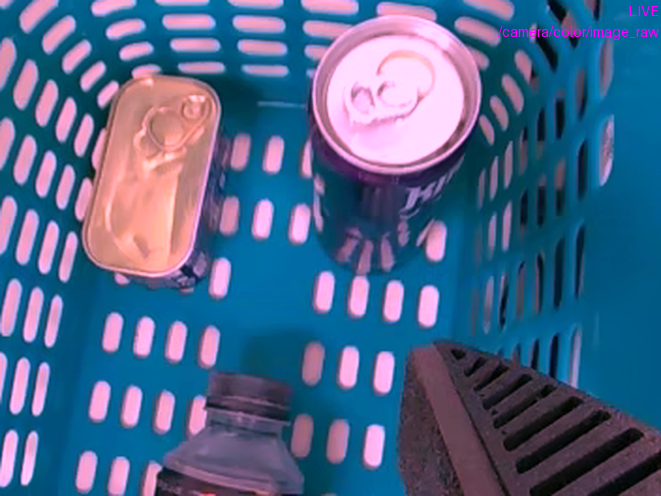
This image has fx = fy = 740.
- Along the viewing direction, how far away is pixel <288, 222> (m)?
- Approx. 0.400 meters.
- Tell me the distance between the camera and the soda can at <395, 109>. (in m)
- Approx. 0.250 meters.
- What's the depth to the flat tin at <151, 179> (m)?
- Approx. 0.355 meters.
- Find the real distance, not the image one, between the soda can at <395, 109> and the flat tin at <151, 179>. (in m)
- Approx. 0.152 meters.
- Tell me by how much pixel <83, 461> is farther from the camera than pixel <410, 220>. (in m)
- Approx. 0.074 meters.
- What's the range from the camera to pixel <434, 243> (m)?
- Approx. 0.397 meters.
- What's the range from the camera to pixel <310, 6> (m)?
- Approx. 0.344 meters.
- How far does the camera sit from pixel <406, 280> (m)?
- Approx. 0.392 meters.
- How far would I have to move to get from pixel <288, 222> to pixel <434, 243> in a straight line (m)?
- Approx. 0.078 meters.
